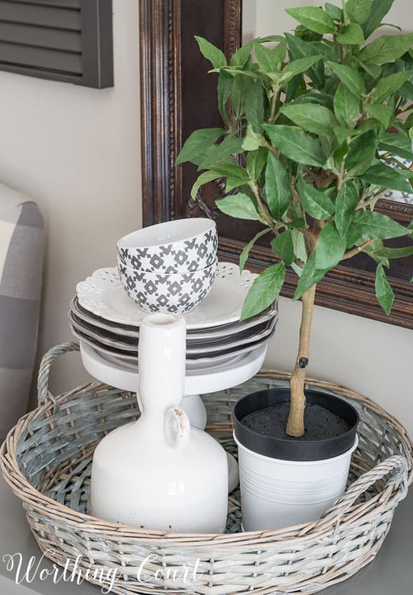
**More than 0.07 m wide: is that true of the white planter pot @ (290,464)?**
Yes

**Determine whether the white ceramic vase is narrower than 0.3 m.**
Yes

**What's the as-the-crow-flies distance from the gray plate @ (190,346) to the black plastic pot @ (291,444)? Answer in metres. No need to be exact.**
0.2 m

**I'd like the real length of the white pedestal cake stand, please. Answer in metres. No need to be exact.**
0.2 m

